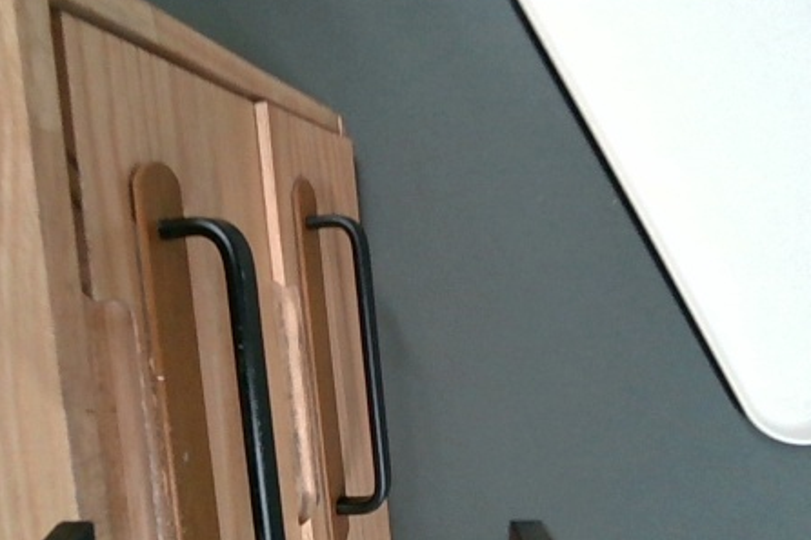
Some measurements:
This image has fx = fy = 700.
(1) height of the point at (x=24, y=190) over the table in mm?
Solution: about 336 millimeters
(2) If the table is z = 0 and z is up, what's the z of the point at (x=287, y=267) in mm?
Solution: about 155 millimeters
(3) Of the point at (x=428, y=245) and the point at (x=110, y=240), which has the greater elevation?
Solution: the point at (x=110, y=240)
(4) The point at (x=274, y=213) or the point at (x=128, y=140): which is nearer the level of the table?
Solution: the point at (x=274, y=213)
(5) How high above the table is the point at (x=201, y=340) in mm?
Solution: about 260 millimeters
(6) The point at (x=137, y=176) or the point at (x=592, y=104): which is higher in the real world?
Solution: the point at (x=137, y=176)
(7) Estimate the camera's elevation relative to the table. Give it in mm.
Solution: about 501 millimeters
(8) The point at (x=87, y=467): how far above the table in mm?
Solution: about 330 millimeters
